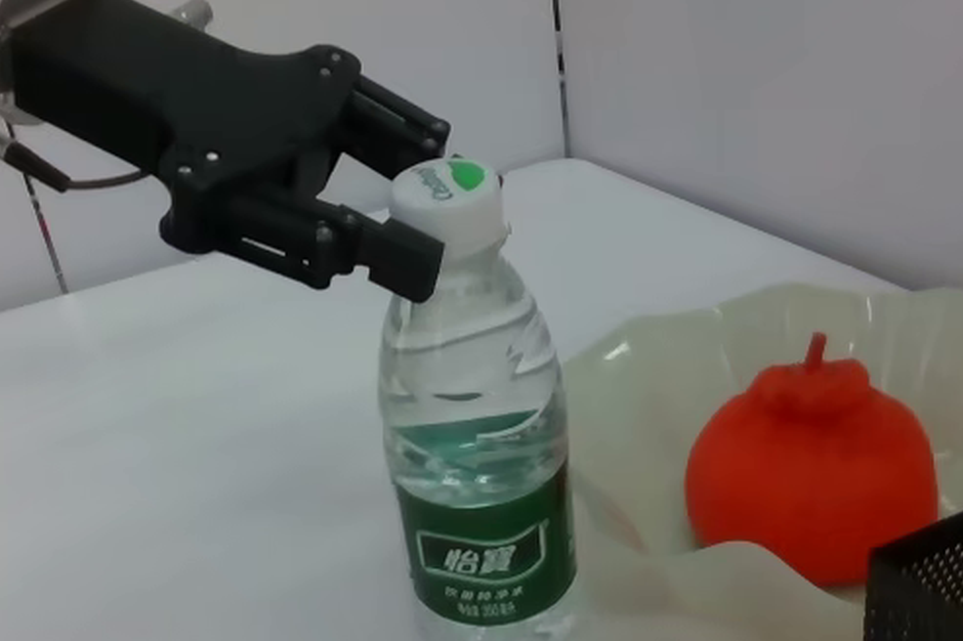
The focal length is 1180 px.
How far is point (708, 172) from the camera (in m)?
0.786
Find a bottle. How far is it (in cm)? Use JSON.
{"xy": [475, 473], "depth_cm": 37.6}
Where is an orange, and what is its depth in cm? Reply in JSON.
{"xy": [815, 466], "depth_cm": 41.6}
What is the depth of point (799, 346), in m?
0.521
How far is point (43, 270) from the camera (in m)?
0.838
